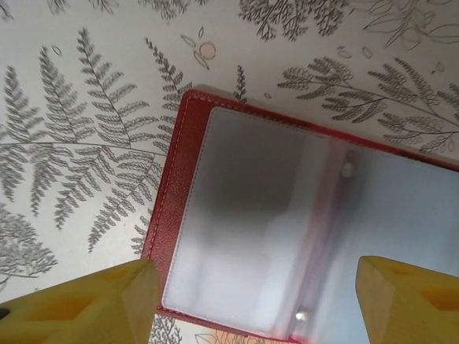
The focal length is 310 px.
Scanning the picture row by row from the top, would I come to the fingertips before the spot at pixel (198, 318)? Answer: Yes.
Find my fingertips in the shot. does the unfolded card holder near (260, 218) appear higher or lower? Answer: The unfolded card holder near (260, 218) is higher in the shot.
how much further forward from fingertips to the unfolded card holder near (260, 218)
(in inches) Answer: About 1.9 in, forward only.
